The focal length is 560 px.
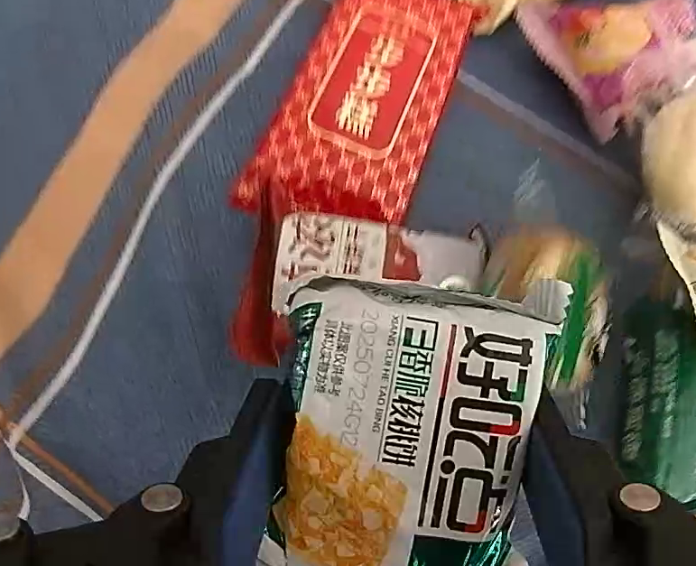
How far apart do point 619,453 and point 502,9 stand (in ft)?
0.600

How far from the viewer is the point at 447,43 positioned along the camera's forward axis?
0.651ft

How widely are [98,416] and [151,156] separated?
0.093 m

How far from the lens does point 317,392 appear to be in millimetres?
102

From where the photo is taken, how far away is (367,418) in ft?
0.329

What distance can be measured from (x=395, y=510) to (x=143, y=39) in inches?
7.77

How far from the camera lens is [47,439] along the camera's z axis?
0.162 m

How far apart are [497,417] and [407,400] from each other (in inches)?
0.68

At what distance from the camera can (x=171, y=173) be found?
7.42 inches

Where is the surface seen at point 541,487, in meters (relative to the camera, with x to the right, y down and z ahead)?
(0.034, 0.038, 0.092)

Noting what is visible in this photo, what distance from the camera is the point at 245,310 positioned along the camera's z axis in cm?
17.8

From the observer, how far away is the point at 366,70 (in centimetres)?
19.4

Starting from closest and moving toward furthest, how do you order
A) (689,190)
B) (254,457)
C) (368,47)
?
(254,457), (689,190), (368,47)

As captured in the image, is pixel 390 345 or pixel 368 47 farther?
pixel 368 47

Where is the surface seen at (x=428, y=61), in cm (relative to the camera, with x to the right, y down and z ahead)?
(3.0, -8.4, 19.7)

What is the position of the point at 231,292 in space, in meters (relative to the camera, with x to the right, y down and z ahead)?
(-0.039, 0.003, 0.181)

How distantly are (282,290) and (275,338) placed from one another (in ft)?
0.070

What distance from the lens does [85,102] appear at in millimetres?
191

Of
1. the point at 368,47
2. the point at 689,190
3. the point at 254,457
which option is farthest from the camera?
the point at 368,47

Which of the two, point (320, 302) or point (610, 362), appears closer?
point (320, 302)

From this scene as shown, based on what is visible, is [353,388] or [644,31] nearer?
[353,388]

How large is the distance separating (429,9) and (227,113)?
3.53 inches

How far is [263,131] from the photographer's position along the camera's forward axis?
0.196 meters
